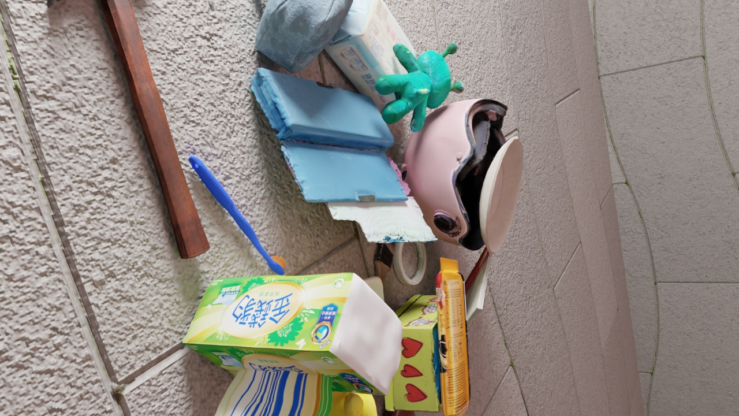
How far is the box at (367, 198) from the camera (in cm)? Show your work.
Endpoints: (280, 141), (436, 239)
Actual size ≈ 24.9 cm
Apparent size = sqrt((436 - 280)^2 + (239 - 141)^2) = 184 px
Focal length ≈ 530 px
Distance = focal length * actual size / apparent size = 530 * 24.9 / 184 = 71.7 cm
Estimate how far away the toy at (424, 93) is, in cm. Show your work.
Endpoints: (411, 52), (411, 131)
Actual size ≈ 11.6 cm
Apparent size = 131 - 52 = 79 px
Distance = focal length * actual size / apparent size = 530 * 11.6 / 79 = 77.8 cm
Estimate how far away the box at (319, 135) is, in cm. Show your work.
Endpoints: (258, 68), (406, 198)
Actual size ≈ 25.5 cm
Apparent size = sqrt((406 - 258)^2 + (198 - 68)^2) = 197 px
Distance = focal length * actual size / apparent size = 530 * 25.5 / 197 = 68.6 cm
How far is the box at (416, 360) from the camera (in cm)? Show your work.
Endpoints: (413, 295), (412, 411)
Actual size ≈ 17.3 cm
Apparent size = sqrt((413 - 412)^2 + (411 - 295)^2) = 116 px
Distance = focal length * actual size / apparent size = 530 * 17.3 / 116 = 79.0 cm
